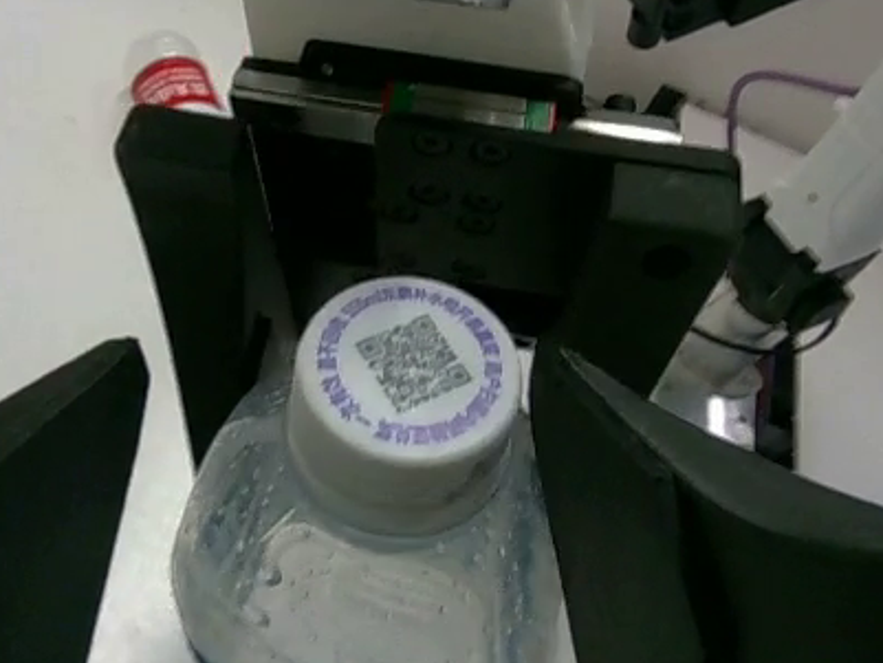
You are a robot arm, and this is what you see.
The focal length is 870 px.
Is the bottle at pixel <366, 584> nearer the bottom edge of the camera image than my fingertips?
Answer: yes
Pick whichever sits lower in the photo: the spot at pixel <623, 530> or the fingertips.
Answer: the spot at pixel <623, 530>
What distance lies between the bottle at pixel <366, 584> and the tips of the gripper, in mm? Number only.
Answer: 40
